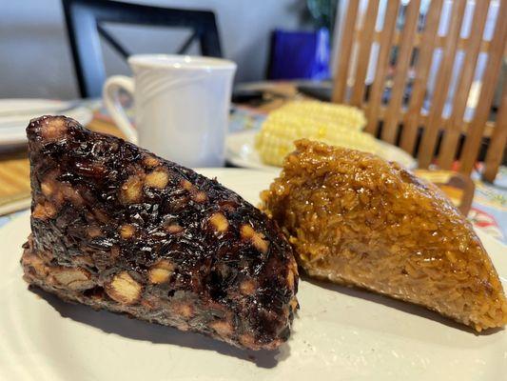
Query: So which is further, the spot at (505, 270) or the corn on the cob at (312, 129)? Use a full sentence.
Result: Ranking the spot at (505, 270) and the corn on the cob at (312, 129) by depth, the farther comes out as the corn on the cob at (312, 129).
Query: So which is further, the spot at (299, 177) or the white ceramic plate at (252, 159)? Use a full sentence.
Result: Ranking the spot at (299, 177) and the white ceramic plate at (252, 159) by depth, the farther comes out as the white ceramic plate at (252, 159).
Query: So which is further, the white mug at (176, 106) or the spot at (410, 233)? Use a full sentence.
Result: Ranking the white mug at (176, 106) and the spot at (410, 233) by depth, the farther comes out as the white mug at (176, 106).
Query: For this image, determine the depth of the spot at (216, 266). Measure in metres. Use a full sentence.
Result: From the viewpoint of this photo, the spot at (216, 266) is 0.423 metres away.
Query: I need the actual distance from the corn on the cob at (312, 129) to the white mug at (176, 106), not the on-screen one. Measure in metres. Use a full sentence.
Result: From the corn on the cob at (312, 129) to the white mug at (176, 106) it is 0.144 metres.
